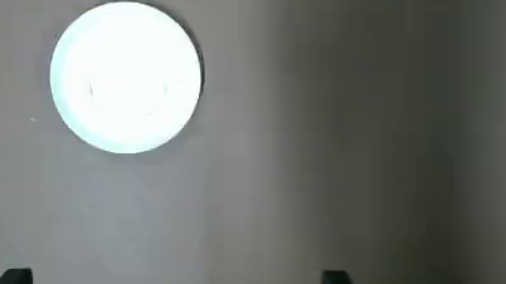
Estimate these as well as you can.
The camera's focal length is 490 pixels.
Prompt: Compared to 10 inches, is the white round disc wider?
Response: No.

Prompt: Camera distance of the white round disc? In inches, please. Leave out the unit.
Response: 24.0

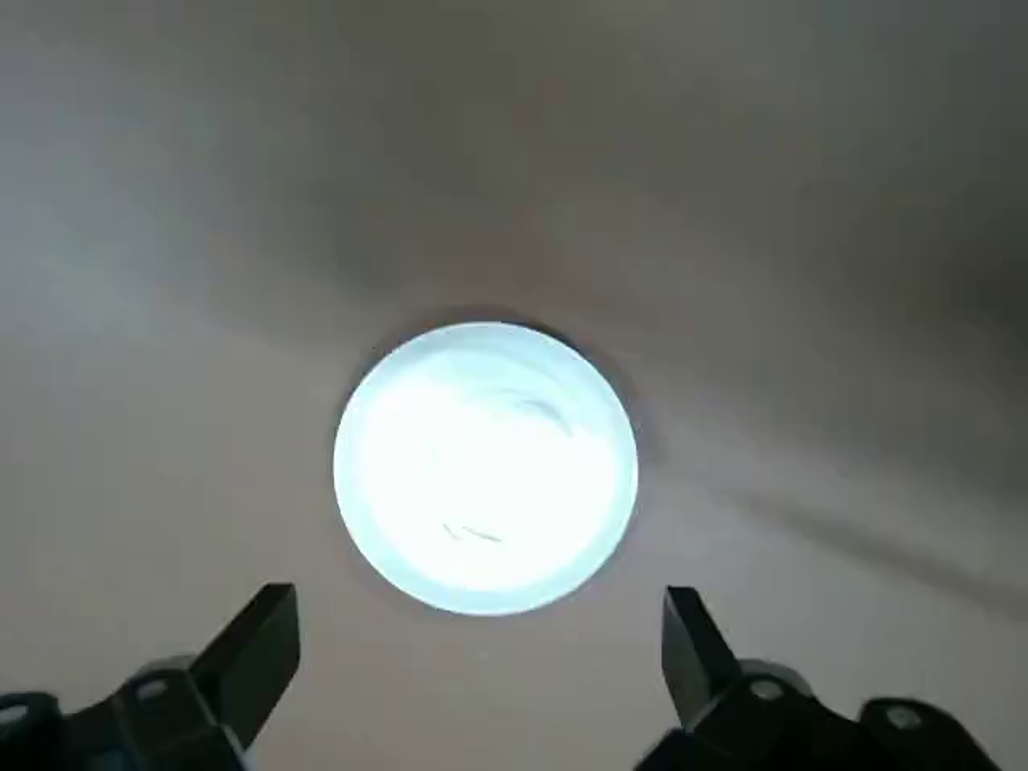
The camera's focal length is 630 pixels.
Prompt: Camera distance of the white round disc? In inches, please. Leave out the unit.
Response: 15.4

